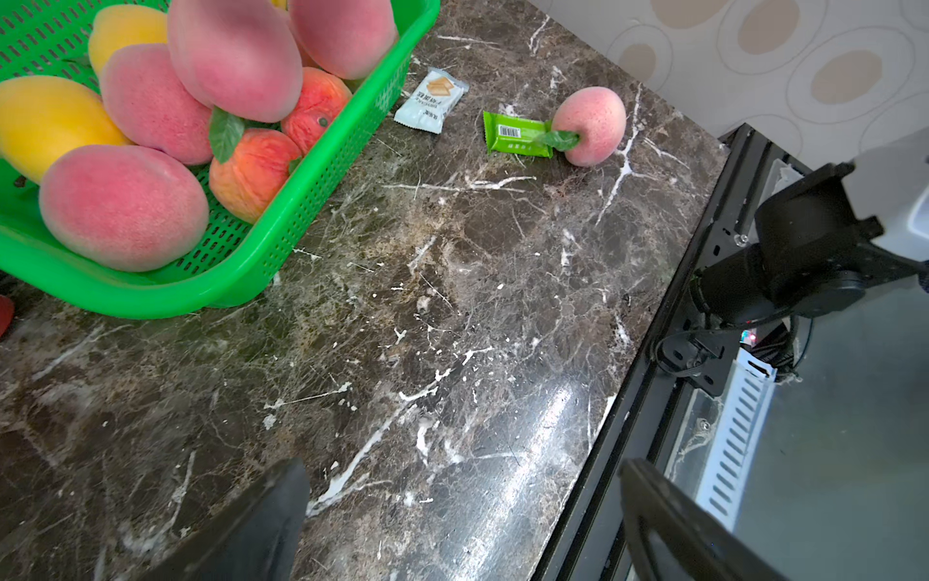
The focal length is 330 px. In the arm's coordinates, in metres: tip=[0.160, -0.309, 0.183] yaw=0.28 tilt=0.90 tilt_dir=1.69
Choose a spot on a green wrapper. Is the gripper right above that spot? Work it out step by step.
Green wrapper: at (511, 134)
Spot straight below the gripper: (418, 452)
Gap right in the image ~ 0.088 m
Gap up in the image ~ 0.308 m
Image right, in the arm's axes = (cos(yaw), sin(yaw)) = (cos(0.28), sin(0.28)) = (0.961, 0.276)
Image up, in the arm's axes = (-sin(yaw), cos(yaw)) = (-0.276, 0.961)
Move = gap right * image right + gap up * image up = 0.088 * (0.961, 0.276) + 0.308 * (-0.276, 0.961) = (0.000, 0.320) m
Goal = tip + move = (0.160, -0.309) + (0.000, 0.320) = (0.160, 0.011) m
Distance to move = sqrt(0.000**2 + 0.320**2) = 0.320 m
Lined up (within 0.02 m)? 0.320 >= 0.02, so no
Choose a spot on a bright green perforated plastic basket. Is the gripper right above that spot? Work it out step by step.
Bright green perforated plastic basket: at (227, 269)
Spot straight below the gripper: (418, 452)
Gap right in the image ~ -0.118 m
Gap up in the image ~ 0.090 m
Image right, in the arm's axes = (cos(yaw), sin(yaw)) = (cos(0.28), sin(0.28)) = (0.961, 0.276)
Image up, in the arm's axes = (-sin(yaw), cos(yaw)) = (-0.276, 0.961)
Move = gap right * image right + gap up * image up = -0.118 * (0.961, 0.276) + 0.090 * (-0.276, 0.961) = (-0.138, 0.054) m
Goal = tip + move = (0.160, -0.309) + (-0.138, 0.054) = (0.022, -0.255) m
Distance to move = sqrt((-0.138)**2 + 0.054**2) = 0.148 m
Lined up (within 0.02 m)? 0.148 >= 0.02, so no
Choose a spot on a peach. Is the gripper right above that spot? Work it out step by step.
Peach: at (124, 206)
Spot straight below the gripper: (418, 452)
Gap right in the image ~ -0.193 m
Gap up in the image ~ 0.132 m
Image right, in the arm's axes = (cos(yaw), sin(yaw)) = (cos(0.28), sin(0.28)) = (0.961, 0.276)
Image up, in the arm's axes = (-sin(yaw), cos(yaw)) = (-0.276, 0.961)
Move = gap right * image right + gap up * image up = -0.193 * (0.961, 0.276) + 0.132 * (-0.276, 0.961) = (-0.222, 0.074) m
Goal = tip + move = (0.160, -0.309) + (-0.222, 0.074) = (-0.062, -0.235) m
Distance to move = sqrt((-0.222)**2 + 0.074**2) = 0.234 m
Lined up (within 0.02 m)? 0.234 >= 0.02, so no
